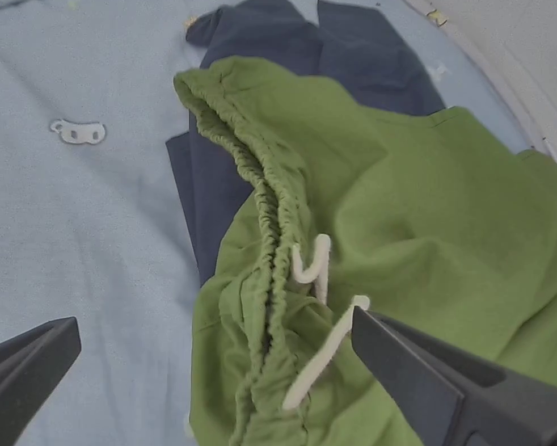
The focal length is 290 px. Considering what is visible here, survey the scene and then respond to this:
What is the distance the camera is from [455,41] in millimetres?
383

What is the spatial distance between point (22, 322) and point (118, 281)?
0.247 feet

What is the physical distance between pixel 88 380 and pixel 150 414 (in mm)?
44

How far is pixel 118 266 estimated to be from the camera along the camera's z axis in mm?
181

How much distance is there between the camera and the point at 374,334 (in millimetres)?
92

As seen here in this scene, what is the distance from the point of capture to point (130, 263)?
184 mm

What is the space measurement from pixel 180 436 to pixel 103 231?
144mm

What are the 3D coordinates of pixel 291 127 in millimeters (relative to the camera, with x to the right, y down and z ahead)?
(10, -63, 192)

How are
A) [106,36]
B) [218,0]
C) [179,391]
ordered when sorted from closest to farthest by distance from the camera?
1. [179,391]
2. [106,36]
3. [218,0]

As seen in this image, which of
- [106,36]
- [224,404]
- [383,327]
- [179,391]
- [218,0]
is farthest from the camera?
[218,0]

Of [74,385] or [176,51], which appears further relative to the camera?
[176,51]

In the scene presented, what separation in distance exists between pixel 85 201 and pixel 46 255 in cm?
5.0

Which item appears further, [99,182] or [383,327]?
[99,182]

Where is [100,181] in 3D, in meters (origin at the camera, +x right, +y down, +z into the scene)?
(-0.137, -0.030, 0.199)

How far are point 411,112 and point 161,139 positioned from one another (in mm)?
241

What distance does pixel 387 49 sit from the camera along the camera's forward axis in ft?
0.979

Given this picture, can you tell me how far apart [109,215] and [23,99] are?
0.590 ft

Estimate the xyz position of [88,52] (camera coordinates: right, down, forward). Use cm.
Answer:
(-20.9, -19.0, 24.8)

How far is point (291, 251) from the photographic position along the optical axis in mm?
127

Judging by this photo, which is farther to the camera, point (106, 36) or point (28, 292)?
point (106, 36)

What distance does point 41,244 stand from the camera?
0.170m

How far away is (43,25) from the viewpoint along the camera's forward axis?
25.6cm

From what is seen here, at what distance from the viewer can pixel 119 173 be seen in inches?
8.09
